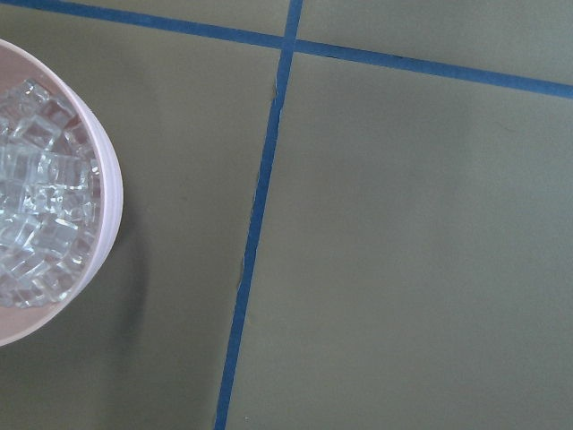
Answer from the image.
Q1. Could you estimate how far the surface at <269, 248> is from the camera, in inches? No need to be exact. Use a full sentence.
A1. The camera sees the surface at <269, 248> at a depth of 14 inches.

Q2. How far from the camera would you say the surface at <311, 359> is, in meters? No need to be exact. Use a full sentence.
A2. Along the camera's viewing axis, the surface at <311, 359> is 0.35 meters out.

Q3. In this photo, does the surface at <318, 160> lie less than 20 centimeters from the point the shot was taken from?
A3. No.

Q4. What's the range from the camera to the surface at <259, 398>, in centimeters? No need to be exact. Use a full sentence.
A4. The camera is separated from the surface at <259, 398> by 35 centimeters.

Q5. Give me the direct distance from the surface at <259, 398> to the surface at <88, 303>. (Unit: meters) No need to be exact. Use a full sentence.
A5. The real-world distance between the surface at <259, 398> and the surface at <88, 303> is approximately 0.17 meters.

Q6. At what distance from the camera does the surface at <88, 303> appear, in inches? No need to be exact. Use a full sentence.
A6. In camera coordinates, the surface at <88, 303> has a depth of 14 inches.

